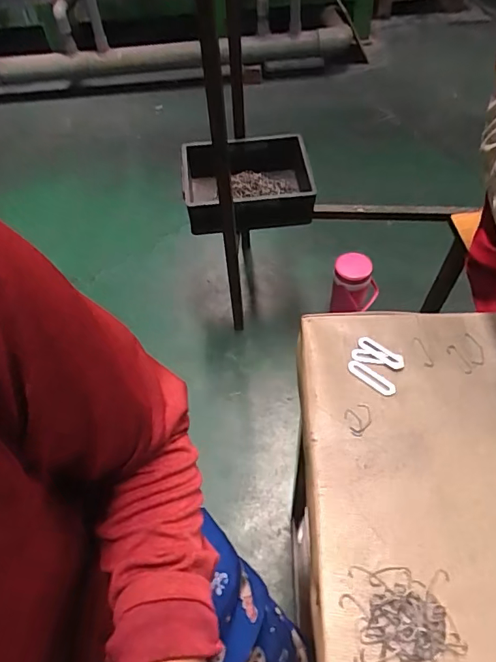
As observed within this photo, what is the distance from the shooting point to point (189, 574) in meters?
0.29

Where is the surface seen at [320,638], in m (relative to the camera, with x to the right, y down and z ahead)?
(0.057, 0.243, 0.378)

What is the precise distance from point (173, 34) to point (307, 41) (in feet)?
2.36

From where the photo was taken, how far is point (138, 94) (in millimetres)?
2326

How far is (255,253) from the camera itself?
171.1 centimetres

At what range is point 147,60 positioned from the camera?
225.1cm

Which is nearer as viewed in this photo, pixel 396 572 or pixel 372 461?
pixel 396 572

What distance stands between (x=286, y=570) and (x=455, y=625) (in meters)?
0.85

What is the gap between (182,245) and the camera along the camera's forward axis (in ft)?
6.06

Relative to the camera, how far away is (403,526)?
1.378 ft

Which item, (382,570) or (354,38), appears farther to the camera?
(354,38)

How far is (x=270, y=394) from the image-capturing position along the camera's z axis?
4.554ft

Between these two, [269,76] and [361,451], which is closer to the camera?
[361,451]

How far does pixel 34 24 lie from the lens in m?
2.36

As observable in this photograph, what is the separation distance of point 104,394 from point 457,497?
0.34 m

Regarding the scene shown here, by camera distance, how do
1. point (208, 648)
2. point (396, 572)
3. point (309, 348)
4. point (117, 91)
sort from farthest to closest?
point (117, 91), point (309, 348), point (396, 572), point (208, 648)

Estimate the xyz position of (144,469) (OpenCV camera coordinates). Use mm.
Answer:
(-68, 92, 316)

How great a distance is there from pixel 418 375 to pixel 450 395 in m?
0.04

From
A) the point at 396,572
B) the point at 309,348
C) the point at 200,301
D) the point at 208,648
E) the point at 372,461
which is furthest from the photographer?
the point at 200,301

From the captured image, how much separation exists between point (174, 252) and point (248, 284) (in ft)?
1.24

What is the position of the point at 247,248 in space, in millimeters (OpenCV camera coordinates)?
(-1, -299, 1728)

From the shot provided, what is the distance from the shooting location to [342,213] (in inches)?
54.07

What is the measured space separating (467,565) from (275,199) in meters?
1.00
